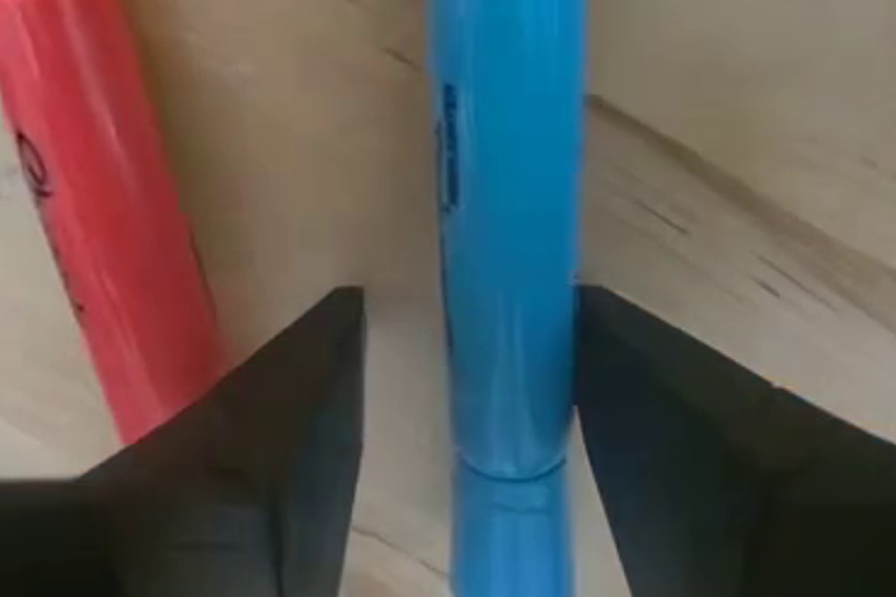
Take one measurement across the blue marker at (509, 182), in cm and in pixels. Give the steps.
Physical size ≈ 1.6 cm
Opposite edges: (440, 182), (579, 182)
Apparent size = 579 − 440 = 139 px
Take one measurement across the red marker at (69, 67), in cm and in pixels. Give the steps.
Physical size ≈ 1.6 cm
Opposite edges: (1, 93), (131, 45)
Apparent size = √((131 − 1)² + (93 − 45)²) = 139 px
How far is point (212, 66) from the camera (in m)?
0.103
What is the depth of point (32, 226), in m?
0.114
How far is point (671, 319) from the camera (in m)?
0.109
